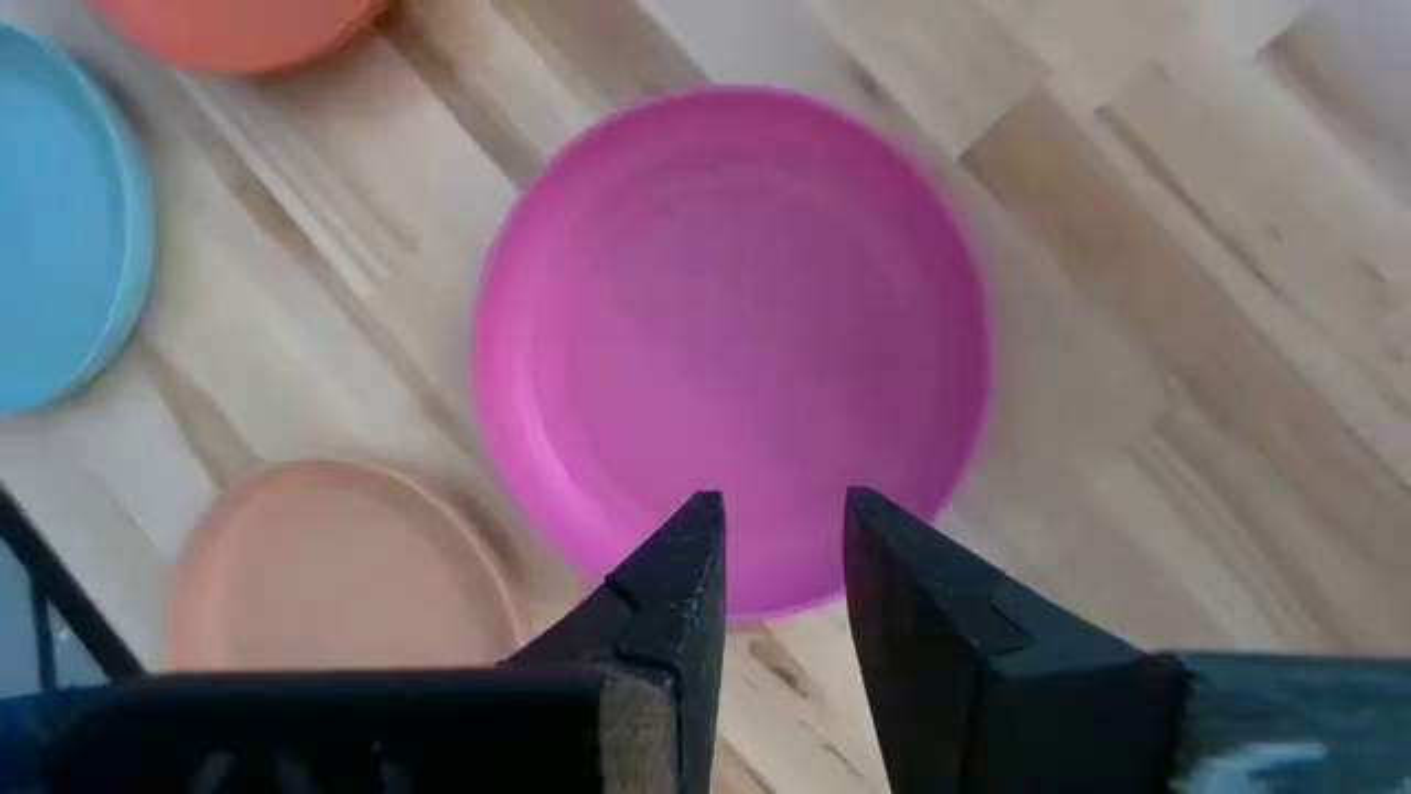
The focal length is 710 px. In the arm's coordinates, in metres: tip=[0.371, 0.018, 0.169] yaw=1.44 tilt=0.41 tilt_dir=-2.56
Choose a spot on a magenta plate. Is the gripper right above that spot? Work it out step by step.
Magenta plate: pixel (728, 331)
Going straight down, the gripper lands at: (866, 424)
Error right in the picture ≈ -0.054 m
Error up in the picture ≈ 0.035 m
Picture right, in the arm's axes = (cos(yaw), sin(yaw)) = (cos(1.44), sin(1.44)) = (0.130, 0.991)
Picture up, in the arm's axes = (-sin(yaw), cos(yaw)) = (-0.991, 0.130)
Move = error right * picture right + error up * picture up = -0.054 * (0.130, 0.991) + 0.035 * (-0.991, 0.130) = (-0.042, -0.049) m
Goal = tip + move = (0.371, 0.018) + (-0.042, -0.049) = (0.329, -0.031) m
Distance to move = sqrt((-0.042)^2 + (-0.049)^2) = 0.065 m
Lined up (within 0.02 m)? 0.065 >= 0.02, so no
